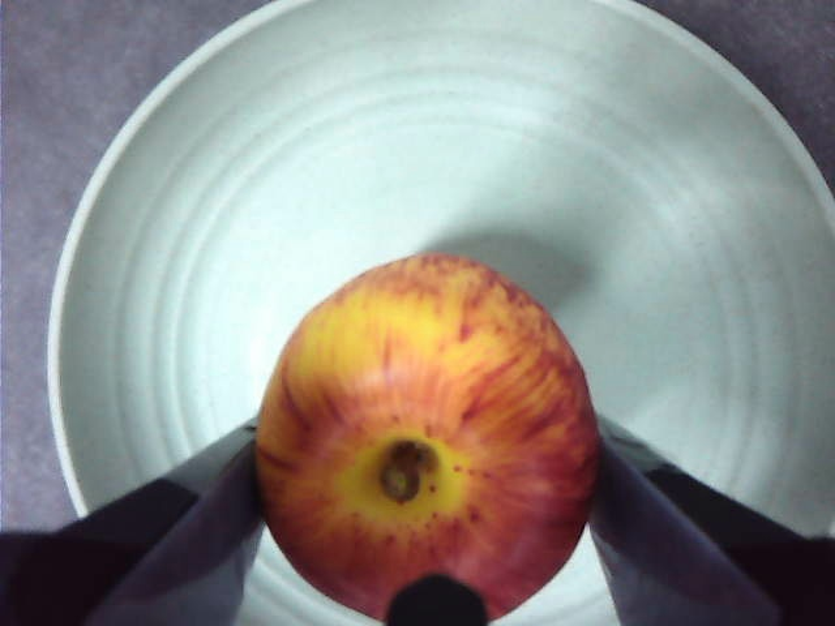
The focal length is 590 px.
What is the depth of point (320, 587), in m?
0.10
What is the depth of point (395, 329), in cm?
9.4
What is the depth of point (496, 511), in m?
0.10
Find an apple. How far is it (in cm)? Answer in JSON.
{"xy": [427, 442], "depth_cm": 9.6}
